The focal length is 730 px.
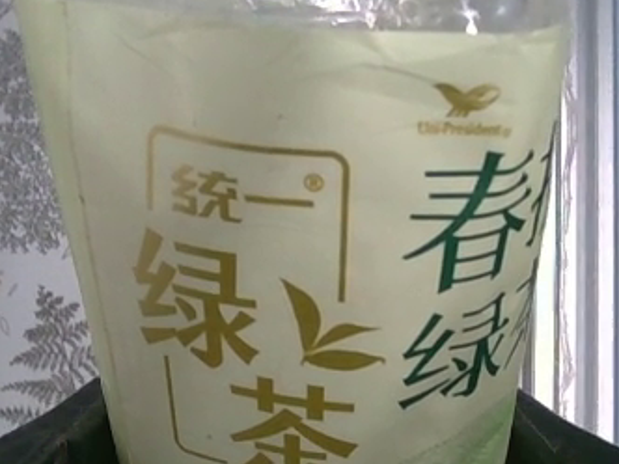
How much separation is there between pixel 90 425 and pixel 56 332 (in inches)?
10.38

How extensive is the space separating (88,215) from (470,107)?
40mm

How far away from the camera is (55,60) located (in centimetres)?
7.0

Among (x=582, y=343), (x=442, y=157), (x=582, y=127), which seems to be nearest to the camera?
(x=442, y=157)

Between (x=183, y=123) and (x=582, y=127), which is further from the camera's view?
(x=582, y=127)

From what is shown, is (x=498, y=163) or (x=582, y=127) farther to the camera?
(x=582, y=127)

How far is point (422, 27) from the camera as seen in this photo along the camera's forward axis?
6.2 cm

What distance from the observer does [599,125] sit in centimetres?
37.7

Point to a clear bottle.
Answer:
(310, 263)

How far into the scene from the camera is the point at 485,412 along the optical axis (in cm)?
8.6

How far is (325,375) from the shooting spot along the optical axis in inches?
2.98

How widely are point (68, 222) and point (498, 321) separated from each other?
4.9 cm

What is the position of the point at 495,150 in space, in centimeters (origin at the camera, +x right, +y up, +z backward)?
(1.7, 0.7, -6.6)

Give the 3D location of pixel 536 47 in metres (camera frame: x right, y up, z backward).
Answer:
(0.019, 0.016, -0.063)

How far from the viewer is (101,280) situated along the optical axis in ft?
0.264

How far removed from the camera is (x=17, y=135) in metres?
0.372

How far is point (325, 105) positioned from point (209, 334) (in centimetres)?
2.8

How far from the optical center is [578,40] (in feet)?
1.268
